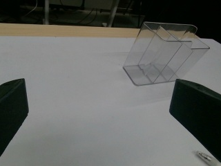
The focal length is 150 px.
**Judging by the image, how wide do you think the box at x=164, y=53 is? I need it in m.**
0.139

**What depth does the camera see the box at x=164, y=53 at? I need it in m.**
0.260

